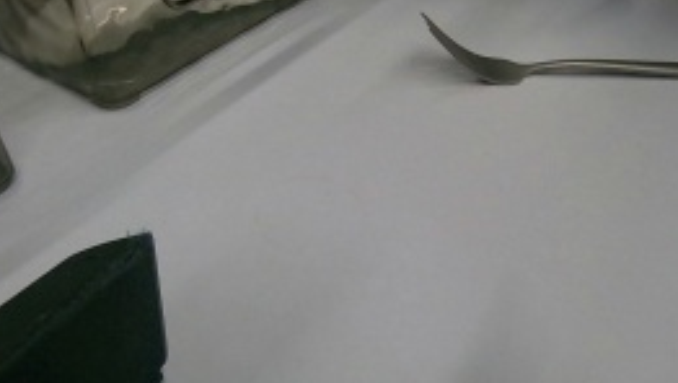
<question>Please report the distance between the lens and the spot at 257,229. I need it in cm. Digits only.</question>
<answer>19.9</answer>
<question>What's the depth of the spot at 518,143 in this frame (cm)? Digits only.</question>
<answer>24.5</answer>
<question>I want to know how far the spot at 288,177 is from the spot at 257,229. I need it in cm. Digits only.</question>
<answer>2.8</answer>
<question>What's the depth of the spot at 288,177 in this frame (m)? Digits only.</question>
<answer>0.219</answer>
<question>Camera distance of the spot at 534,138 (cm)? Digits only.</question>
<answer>24.9</answer>
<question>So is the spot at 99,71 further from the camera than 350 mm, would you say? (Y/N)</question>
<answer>N</answer>
